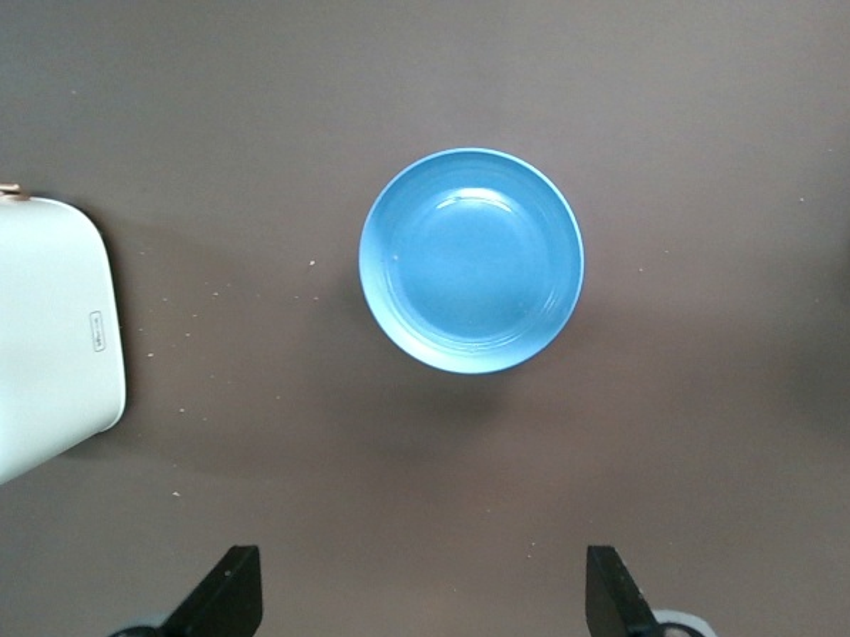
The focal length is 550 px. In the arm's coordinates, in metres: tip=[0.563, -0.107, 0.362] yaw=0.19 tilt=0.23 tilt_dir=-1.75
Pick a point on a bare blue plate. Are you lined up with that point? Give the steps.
Bare blue plate: at (471, 258)
Going straight down, the gripper lands at: (481, 298)
Offset right in the picture: about -0.008 m
Offset up in the picture: about 0.037 m
Picture right, in the arm's axes = (cos(yaw), sin(yaw)) = (cos(0.19), sin(0.19)) = (0.982, 0.189)
Picture up, in the arm's axes = (-sin(yaw), cos(yaw)) = (-0.189, 0.982)
Move = offset right * picture right + offset up * picture up = -0.008 * (0.982, 0.189) + 0.037 * (-0.189, 0.982) = (-0.015, 0.035) m
Goal = tip + move = (0.563, -0.107) + (-0.015, 0.035) = (0.548, -0.072) m
Length of the move = sqrt((-0.015)^2 + 0.035^2) = 0.038 m
Lined up (within 0.02 m)? 0.038 >= 0.02, so no
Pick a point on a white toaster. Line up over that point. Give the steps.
White toaster: at (51, 335)
Going straight down, the gripper lands at: (481, 298)
Offset right in the picture: about -0.353 m
Offset up in the picture: about -0.010 m
Picture right, in the arm's axes = (cos(yaw), sin(yaw)) = (cos(0.19), sin(0.19)) = (0.982, 0.189)
Picture up, in the arm's axes = (-sin(yaw), cos(yaw)) = (-0.189, 0.982)
Move = offset right * picture right + offset up * picture up = -0.353 * (0.982, 0.189) + (-0.010) * (-0.189, 0.982) = (-0.345, -0.077) m
Goal = tip + move = (0.563, -0.107) + (-0.345, -0.077) = (0.218, -0.184) m
Length of the move = sqrt((-0.345)^2 + (-0.077)^2) = 0.353 m
Already lined up (within 0.02 m)? 0.353 >= 0.02, so no
